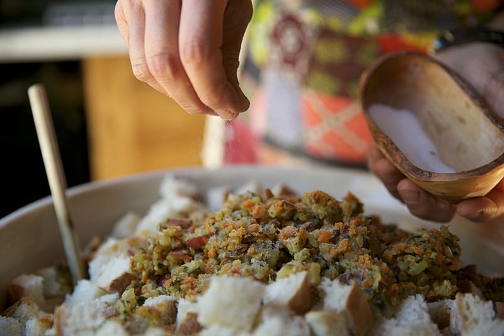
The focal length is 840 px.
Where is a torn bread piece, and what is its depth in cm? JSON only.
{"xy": [230, 302], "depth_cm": 38.9}
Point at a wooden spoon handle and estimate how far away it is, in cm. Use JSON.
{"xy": [56, 176], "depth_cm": 52.7}
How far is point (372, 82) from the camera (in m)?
0.530
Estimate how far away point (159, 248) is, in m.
0.465
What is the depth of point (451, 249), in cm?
46.1
